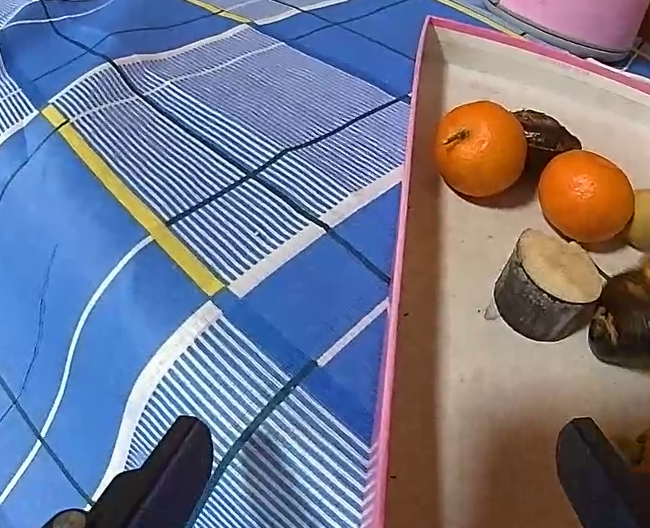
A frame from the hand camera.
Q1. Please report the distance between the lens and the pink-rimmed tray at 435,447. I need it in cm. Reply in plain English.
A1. Close to 12.8 centimeters.

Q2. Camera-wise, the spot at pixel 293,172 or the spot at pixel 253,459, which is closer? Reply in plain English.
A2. The spot at pixel 253,459 is closest.

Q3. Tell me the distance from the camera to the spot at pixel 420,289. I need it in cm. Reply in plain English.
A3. About 16.4 centimeters from the camera.

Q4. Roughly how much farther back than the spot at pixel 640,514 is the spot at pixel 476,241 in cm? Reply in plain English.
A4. It's 11.8 centimeters deeper.

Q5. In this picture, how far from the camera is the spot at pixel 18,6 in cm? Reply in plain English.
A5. Estimated at 30.5 centimeters.

